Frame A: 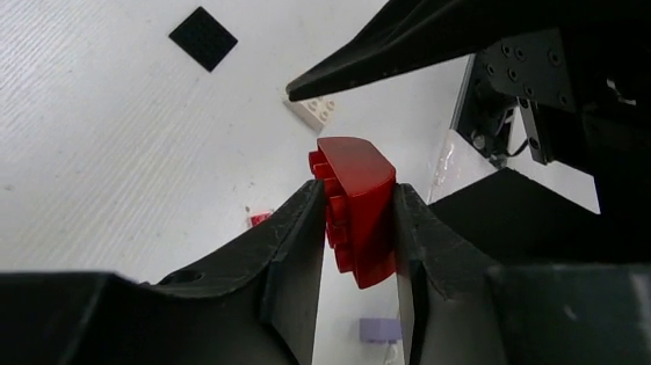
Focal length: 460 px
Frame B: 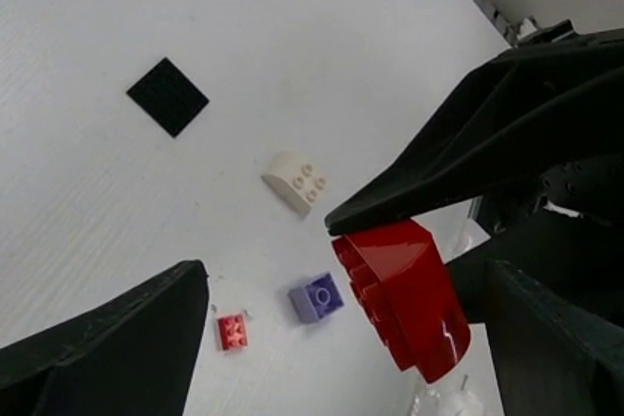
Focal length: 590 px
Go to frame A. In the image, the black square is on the left.
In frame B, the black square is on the left.
